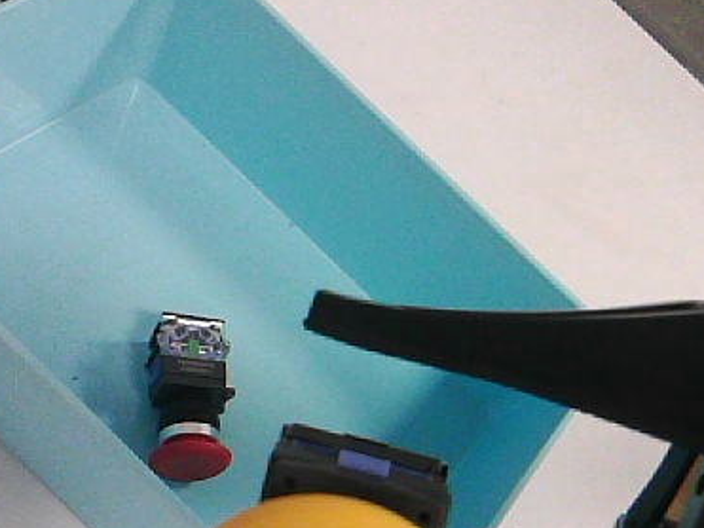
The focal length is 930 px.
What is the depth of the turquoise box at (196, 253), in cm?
46.1
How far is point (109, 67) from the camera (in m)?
0.529
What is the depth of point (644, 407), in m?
0.146
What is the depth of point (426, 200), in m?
0.493
